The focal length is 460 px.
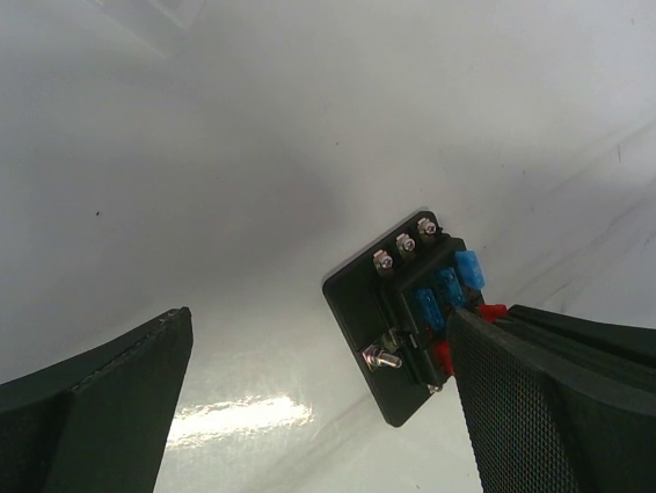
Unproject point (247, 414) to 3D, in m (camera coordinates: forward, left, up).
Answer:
(0.183, 0.033, -0.069)

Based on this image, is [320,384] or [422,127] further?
[422,127]

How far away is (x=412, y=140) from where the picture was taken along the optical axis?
223mm

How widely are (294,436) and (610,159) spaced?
290 mm

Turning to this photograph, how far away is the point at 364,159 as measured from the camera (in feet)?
0.681

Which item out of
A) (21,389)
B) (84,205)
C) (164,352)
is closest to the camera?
(21,389)

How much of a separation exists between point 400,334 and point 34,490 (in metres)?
0.163

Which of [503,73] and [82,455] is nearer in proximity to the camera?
[82,455]

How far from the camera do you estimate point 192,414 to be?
17.1 centimetres

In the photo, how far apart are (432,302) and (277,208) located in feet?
0.261

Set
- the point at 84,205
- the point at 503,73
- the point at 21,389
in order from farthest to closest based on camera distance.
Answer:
the point at 503,73 → the point at 84,205 → the point at 21,389

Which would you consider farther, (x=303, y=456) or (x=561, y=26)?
(x=561, y=26)

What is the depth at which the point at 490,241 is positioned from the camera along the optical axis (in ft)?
0.851

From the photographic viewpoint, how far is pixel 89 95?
0.481 feet

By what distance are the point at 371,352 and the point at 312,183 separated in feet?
0.268

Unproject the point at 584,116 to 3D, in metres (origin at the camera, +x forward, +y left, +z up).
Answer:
(0.304, -0.170, 0.086)

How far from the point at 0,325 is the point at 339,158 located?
0.456 feet

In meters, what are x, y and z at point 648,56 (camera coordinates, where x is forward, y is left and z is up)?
(0.346, -0.240, 0.142)

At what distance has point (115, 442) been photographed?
9.5 centimetres

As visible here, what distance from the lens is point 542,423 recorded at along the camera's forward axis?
0.087 metres

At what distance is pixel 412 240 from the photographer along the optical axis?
21.6 centimetres

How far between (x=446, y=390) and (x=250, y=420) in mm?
115

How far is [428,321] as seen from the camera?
0.663 feet
